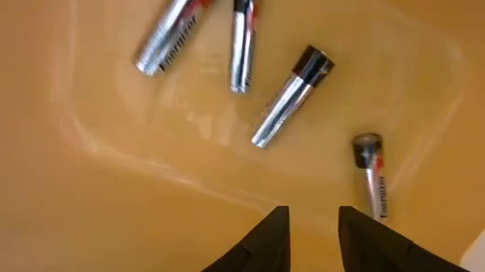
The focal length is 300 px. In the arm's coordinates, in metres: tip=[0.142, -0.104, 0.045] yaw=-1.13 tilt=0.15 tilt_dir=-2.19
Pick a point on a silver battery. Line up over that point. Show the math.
Silver battery: at (244, 38)
Spot straight below the gripper: (296, 151)
Error right in the picture: about -0.024 m
Error up in the picture: about 0.058 m
Picture right, in the arm's axes = (cos(yaw), sin(yaw)) = (cos(-1.13), sin(-1.13)) = (0.427, -0.904)
Picture up, in the arm's axes = (-sin(yaw), cos(yaw)) = (0.904, 0.427)
Move = error right * picture right + error up * picture up = -0.024 * (0.427, -0.904) + 0.058 * (0.904, 0.427) = (0.042, 0.046) m
Target = tip + move = (0.142, -0.104) + (0.042, 0.046) = (0.184, -0.058) m
Distance to move = sqrt(0.042^2 + 0.046^2) = 0.062 m
Lined up before the move (within 0.02 m)? 0.062 >= 0.02, so no
